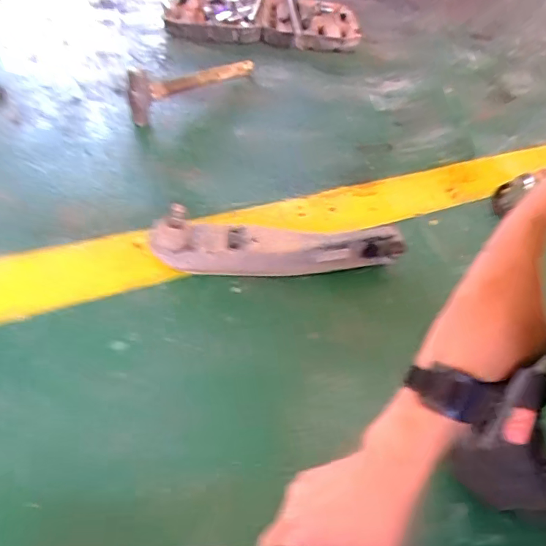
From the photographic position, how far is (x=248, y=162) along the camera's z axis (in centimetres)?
83.0

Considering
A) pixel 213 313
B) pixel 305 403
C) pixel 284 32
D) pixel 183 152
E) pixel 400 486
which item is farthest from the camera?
pixel 284 32

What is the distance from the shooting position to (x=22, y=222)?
67.7 cm

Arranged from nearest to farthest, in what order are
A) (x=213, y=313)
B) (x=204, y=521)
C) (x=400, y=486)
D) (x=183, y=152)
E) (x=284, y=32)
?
(x=400, y=486) → (x=204, y=521) → (x=213, y=313) → (x=183, y=152) → (x=284, y=32)

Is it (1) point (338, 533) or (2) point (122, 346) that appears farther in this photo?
(2) point (122, 346)

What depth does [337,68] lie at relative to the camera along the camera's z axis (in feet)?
4.101

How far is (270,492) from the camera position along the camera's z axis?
440mm

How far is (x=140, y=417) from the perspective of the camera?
48.8 cm

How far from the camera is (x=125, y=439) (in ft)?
1.534

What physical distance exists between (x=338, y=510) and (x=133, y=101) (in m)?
0.809

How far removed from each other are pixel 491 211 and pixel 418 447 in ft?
1.967

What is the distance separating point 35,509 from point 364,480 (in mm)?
300

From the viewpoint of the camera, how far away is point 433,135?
100.9 cm

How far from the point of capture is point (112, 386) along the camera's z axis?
1.670ft

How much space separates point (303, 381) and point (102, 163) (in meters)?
0.542

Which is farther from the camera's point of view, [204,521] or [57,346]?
[57,346]

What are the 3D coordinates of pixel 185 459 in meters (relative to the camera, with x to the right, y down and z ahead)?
(-0.089, 0.189, 0.458)

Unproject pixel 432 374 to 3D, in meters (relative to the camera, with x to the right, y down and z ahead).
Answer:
(0.122, 0.078, 0.345)

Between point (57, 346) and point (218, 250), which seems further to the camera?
point (218, 250)

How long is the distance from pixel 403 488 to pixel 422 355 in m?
0.105

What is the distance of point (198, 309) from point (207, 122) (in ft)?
1.660

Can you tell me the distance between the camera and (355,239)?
63.5 cm

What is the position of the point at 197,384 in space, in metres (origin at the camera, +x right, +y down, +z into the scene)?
(-0.088, 0.129, 0.526)
